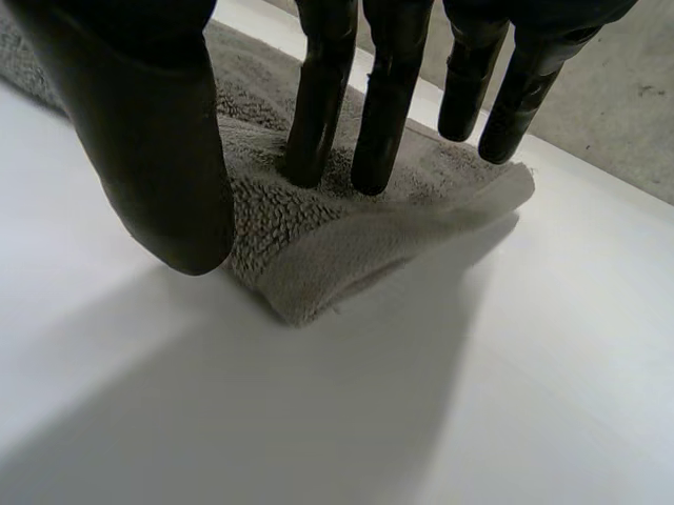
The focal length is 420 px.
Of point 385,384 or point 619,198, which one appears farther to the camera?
point 619,198

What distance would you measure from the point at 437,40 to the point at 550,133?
0.700 ft

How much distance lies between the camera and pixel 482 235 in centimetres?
31.4

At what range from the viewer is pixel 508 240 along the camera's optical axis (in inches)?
12.63

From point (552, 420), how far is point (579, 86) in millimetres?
505

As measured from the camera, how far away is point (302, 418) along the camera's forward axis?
17.3cm

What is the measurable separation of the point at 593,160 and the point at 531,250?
352 mm

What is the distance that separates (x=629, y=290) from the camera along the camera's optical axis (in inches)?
12.69

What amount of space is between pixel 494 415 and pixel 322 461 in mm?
93

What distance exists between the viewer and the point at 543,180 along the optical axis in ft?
1.456

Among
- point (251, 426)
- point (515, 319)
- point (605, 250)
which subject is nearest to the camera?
point (251, 426)

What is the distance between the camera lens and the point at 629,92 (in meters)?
0.528

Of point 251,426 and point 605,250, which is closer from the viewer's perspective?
point 251,426

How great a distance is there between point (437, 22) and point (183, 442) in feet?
2.107

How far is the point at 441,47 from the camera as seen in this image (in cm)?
61.5

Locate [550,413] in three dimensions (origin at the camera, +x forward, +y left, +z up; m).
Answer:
(0.215, -0.113, -0.086)

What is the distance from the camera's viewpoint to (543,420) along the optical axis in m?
0.211

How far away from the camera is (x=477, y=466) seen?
18.3 cm

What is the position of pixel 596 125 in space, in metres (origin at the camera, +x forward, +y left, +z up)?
(0.557, -0.357, 0.168)

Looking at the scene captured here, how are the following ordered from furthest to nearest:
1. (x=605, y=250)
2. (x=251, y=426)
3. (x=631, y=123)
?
1. (x=631, y=123)
2. (x=605, y=250)
3. (x=251, y=426)

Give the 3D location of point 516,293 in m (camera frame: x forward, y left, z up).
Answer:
(0.275, -0.122, -0.029)

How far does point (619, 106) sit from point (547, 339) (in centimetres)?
44.8

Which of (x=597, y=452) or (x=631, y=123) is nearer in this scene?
(x=597, y=452)
